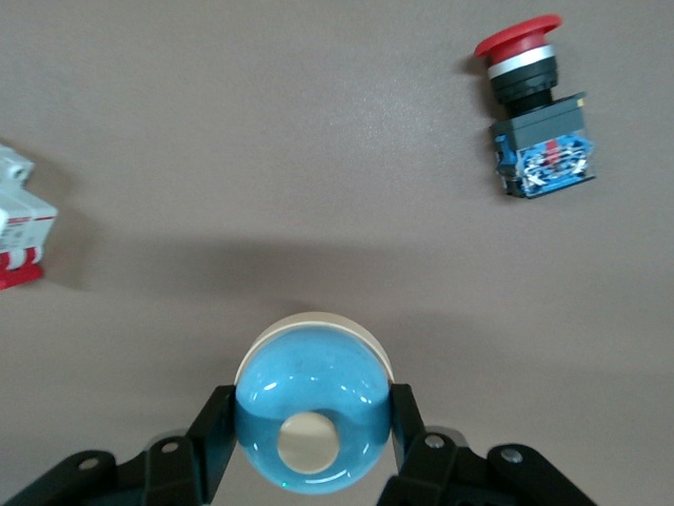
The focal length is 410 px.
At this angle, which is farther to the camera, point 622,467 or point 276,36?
point 622,467

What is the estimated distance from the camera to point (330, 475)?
0.134 meters

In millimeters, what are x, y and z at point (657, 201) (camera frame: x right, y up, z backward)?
(172, 28, -218)

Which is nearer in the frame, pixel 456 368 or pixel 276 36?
pixel 276 36

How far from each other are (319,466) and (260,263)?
0.127 metres

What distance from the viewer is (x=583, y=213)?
0.723 ft

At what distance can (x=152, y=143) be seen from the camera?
221 millimetres

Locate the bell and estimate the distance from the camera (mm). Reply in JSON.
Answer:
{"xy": [313, 406], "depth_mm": 130}

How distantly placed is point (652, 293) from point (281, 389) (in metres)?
0.217

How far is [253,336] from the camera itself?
23.9cm

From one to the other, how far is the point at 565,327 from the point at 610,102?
123mm

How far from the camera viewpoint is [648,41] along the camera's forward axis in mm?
205

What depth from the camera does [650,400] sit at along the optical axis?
23.7 centimetres

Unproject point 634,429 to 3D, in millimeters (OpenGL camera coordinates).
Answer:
(176, -104, -241)

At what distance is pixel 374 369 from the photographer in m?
0.142

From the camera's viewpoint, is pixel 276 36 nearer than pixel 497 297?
Yes

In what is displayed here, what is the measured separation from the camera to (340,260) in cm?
22.9

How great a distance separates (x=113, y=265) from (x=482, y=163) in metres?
0.215
